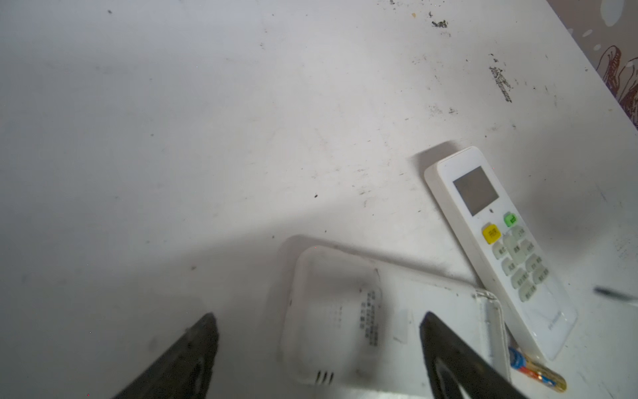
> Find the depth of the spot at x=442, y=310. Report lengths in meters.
0.120 meters
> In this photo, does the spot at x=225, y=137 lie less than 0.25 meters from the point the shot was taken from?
yes
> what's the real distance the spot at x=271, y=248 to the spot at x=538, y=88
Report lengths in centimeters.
37.3 centimeters
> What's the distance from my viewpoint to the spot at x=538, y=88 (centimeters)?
27.9 centimeters
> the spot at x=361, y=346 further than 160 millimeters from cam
no
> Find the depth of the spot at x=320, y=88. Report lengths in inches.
6.3 inches
